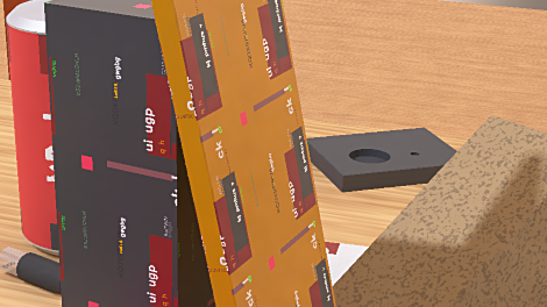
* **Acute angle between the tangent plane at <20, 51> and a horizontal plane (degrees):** 90
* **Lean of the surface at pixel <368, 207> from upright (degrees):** 90
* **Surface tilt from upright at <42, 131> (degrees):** 0
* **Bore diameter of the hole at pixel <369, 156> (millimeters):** 26
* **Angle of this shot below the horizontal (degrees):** 20
